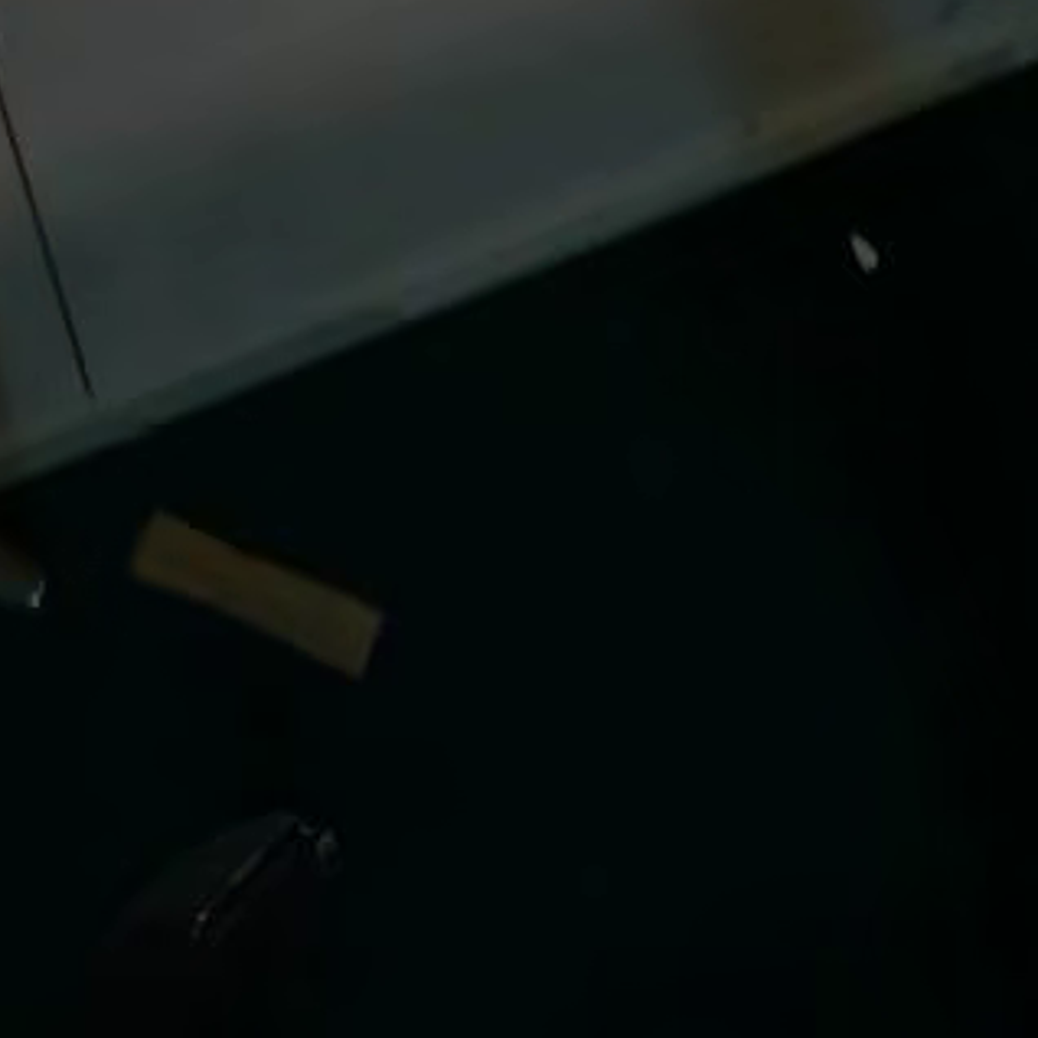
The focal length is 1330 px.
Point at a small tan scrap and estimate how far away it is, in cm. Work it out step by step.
Location: (256, 595)
Edge pixels: (138, 537), (374, 647)
Apparent span = √((374 - 138)² + (647 - 537)²) = 260 px
Physical span ≈ 14.8 cm
Depth = focal length × physical span / apparent span = 1330 × 14.8 / 260 = 75.7 cm
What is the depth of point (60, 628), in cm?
73.5
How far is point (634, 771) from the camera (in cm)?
69.0
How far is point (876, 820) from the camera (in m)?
0.672
